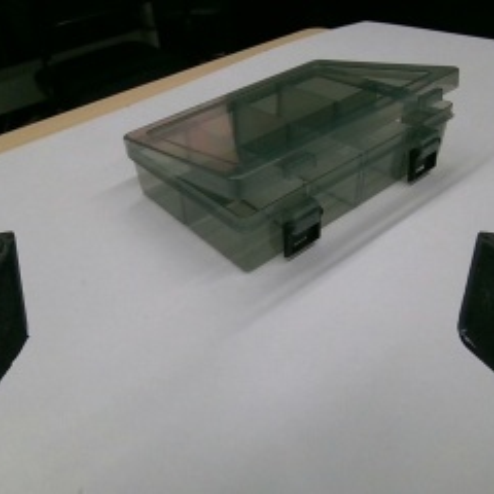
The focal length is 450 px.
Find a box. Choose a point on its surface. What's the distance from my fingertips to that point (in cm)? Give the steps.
Where the fingertips would meet: pixel (251, 254), depth ≈ 11.2 cm
Box: pixel (268, 159), depth ≈ 24.6 cm
Ahead = object depth - fingertip depth = 24.6 - 11.2 = 13.4 cm
Right of the fingertips ≈ 2.1 cm
Down from the fingertips ≈ -5.0 cm
Distance = √(ahead² + right² + down²) = √(13.4² + 2.1² + (-5.0)²) = 14.5 cm
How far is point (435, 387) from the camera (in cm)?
19.5
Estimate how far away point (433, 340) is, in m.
0.213
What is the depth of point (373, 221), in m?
0.287
